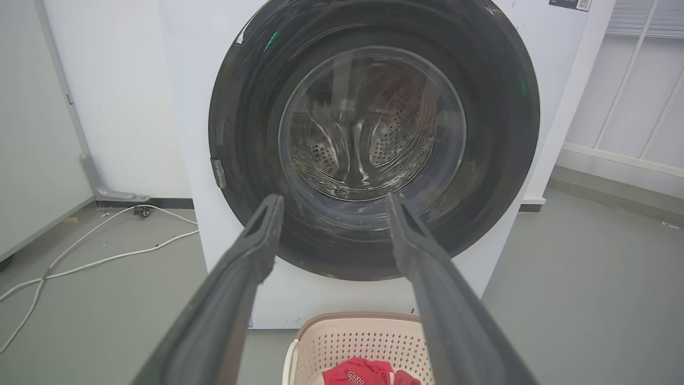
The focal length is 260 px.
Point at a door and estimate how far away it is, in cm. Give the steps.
Location: (496, 133)
Endpoints: (209, 140), (536, 140)
Size in pixels = 536 − 209 = 327 px
Actual size ≈ 48.8 cm
Depth = focal length × actual size / size in pixels = 260 × 48.8 / 327 = 38.8 cm
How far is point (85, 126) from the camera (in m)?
0.96
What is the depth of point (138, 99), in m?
0.93
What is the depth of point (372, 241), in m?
0.49
